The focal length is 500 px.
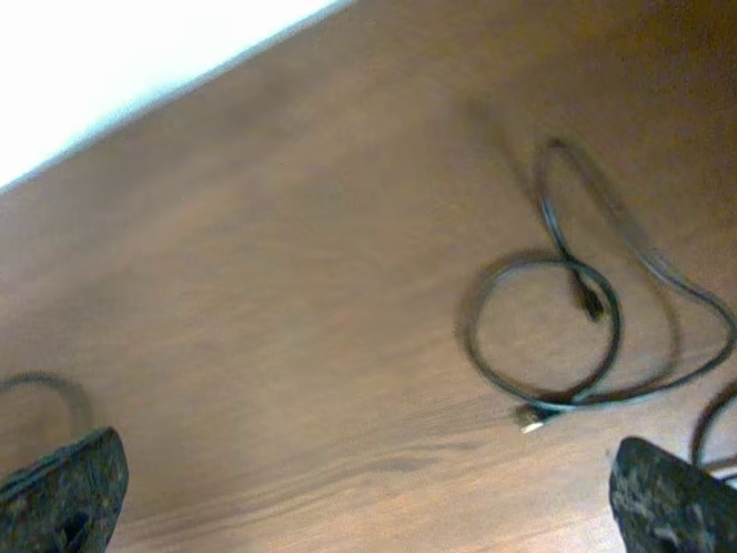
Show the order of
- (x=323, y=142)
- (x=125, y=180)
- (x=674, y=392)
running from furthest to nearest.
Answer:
(x=125, y=180) → (x=323, y=142) → (x=674, y=392)

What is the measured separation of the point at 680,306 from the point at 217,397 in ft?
1.303

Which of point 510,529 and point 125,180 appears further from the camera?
point 125,180

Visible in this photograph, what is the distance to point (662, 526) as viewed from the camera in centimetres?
7.9

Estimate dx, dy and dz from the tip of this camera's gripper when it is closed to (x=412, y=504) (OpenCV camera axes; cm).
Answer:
(3.5, 15.1, 31.1)

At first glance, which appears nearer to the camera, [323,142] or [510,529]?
[510,529]

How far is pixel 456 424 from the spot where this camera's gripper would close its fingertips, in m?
0.330

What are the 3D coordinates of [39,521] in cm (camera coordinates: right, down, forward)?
(-4.8, 3.5, 7.2)

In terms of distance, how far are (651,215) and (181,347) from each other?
0.427 m

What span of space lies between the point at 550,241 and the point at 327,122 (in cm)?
23.0

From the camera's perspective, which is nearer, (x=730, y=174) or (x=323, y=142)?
(x=730, y=174)

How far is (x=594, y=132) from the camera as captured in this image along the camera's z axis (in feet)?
1.338

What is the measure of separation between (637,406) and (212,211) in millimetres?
408

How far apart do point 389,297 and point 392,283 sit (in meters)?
0.012

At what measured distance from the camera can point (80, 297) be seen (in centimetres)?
51.5

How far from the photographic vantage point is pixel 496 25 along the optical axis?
1.446 feet

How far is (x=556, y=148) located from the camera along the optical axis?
414 mm

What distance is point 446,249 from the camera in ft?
1.397

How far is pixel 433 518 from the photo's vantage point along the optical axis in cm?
40.0

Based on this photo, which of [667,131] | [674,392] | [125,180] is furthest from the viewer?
[125,180]

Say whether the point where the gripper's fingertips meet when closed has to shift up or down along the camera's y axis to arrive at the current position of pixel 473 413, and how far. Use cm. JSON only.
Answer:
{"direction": "down", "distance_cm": 7.7}

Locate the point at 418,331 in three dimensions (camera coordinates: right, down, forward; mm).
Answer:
(42, 46, 423)

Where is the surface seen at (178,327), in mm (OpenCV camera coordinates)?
(-182, 50, 481)

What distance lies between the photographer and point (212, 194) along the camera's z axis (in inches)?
19.35

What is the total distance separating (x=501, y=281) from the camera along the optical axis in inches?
16.18

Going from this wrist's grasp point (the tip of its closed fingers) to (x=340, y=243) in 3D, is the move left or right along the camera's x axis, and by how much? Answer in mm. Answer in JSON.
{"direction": "left", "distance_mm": 26}

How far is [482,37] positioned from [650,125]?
6.36 inches
